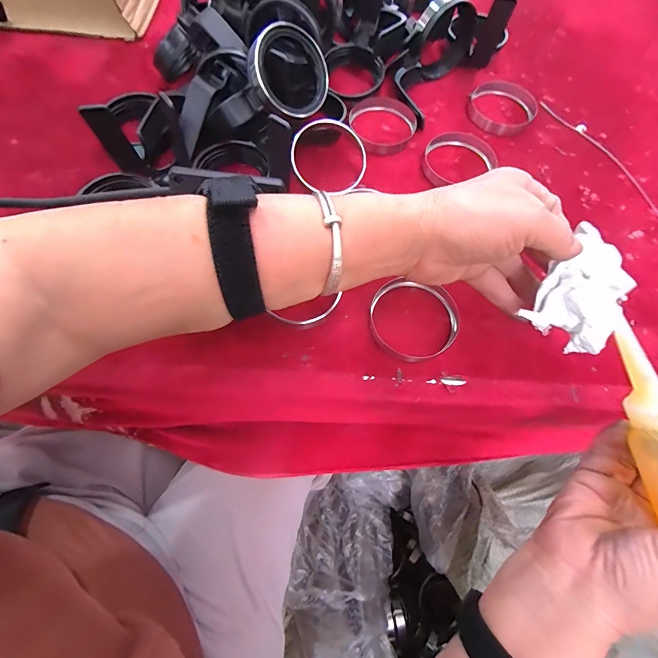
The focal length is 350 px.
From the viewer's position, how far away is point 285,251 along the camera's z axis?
173 millimetres

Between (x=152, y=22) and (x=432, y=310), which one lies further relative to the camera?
(x=152, y=22)

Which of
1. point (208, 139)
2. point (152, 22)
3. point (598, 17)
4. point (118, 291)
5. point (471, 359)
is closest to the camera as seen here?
point (118, 291)

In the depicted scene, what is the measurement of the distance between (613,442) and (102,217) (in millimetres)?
323

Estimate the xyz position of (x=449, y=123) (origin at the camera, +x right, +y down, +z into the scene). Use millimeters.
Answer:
(134, -230, 387)

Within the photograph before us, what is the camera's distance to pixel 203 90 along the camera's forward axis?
1.042ft

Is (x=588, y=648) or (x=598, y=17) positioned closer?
(x=588, y=648)

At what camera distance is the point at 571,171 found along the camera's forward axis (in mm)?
363

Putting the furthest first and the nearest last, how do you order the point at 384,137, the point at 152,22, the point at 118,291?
the point at 152,22
the point at 384,137
the point at 118,291

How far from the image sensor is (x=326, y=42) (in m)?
0.35

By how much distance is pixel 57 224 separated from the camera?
5.94 inches

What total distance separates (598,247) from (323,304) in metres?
0.20

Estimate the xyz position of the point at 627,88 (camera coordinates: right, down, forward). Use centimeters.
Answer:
(36.1, -29.1, 41.7)

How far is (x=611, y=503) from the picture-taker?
8.99 inches

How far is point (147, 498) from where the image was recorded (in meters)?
0.40

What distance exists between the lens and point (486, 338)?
0.28m

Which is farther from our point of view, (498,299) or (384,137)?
(384,137)

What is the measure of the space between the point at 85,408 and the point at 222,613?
0.21 meters

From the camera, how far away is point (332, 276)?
0.19m

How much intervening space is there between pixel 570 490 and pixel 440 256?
18.2 centimetres

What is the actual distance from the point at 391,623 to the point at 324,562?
5.65 inches

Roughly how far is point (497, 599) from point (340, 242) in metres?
0.24

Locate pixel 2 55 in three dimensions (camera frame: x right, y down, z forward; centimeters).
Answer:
(-37.8, -31.7, 40.0)
